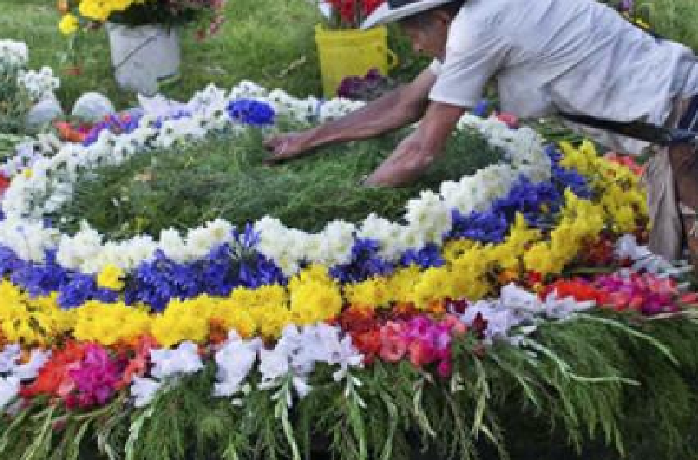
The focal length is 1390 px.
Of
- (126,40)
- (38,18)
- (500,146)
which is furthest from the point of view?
(38,18)

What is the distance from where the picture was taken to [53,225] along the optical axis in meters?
3.86

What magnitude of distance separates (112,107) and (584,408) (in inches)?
143

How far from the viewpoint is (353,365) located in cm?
317

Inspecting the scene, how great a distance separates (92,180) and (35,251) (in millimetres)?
477

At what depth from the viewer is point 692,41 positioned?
727 cm

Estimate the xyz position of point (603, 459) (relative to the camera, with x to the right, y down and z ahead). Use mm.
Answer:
(648, 583, 3527)

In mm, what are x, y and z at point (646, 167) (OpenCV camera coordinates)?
(775, -162, 3579)

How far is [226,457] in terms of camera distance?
120 inches

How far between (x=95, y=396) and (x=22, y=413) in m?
0.18

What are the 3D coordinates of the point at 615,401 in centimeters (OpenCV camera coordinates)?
(60, 39, 314)

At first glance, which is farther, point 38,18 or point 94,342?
point 38,18

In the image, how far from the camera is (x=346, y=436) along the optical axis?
10.0ft

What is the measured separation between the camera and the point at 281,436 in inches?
123

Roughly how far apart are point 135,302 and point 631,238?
1307mm

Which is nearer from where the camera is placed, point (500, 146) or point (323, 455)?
point (323, 455)

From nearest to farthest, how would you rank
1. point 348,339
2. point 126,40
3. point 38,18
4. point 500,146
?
point 348,339 < point 500,146 < point 126,40 < point 38,18

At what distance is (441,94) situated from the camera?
3.25m

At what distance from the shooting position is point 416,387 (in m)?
3.09

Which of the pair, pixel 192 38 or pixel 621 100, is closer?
pixel 621 100

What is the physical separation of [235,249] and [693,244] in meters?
1.14

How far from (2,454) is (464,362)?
43.1 inches

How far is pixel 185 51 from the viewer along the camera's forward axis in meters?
7.33
